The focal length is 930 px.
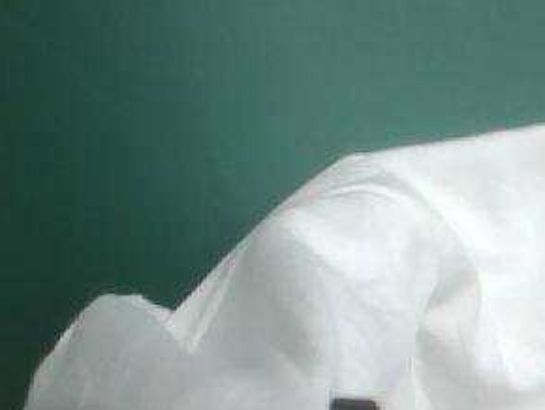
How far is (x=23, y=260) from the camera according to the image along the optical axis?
0.922 feet

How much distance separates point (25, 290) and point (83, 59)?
0.073 metres

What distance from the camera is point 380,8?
0.291 metres

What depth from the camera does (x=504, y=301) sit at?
262mm

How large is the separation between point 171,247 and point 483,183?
0.095 metres

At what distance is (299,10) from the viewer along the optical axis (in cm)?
29.1

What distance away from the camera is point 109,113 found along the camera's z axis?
0.942 feet

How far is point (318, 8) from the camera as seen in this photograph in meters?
0.291

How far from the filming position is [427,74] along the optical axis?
0.287 metres

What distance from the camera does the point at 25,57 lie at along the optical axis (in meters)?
0.290

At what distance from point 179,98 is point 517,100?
104 mm

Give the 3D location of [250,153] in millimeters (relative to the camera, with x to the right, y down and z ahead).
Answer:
(-7, -16, 284)

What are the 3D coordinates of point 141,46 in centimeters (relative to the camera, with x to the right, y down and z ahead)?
(-4.0, -4.9, 29.0)

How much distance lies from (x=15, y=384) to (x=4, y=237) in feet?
0.143

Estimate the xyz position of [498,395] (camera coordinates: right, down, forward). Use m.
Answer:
(0.063, 0.053, 0.254)

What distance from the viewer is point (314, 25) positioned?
0.952ft

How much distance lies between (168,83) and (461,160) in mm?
92

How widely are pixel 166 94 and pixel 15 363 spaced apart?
92 mm
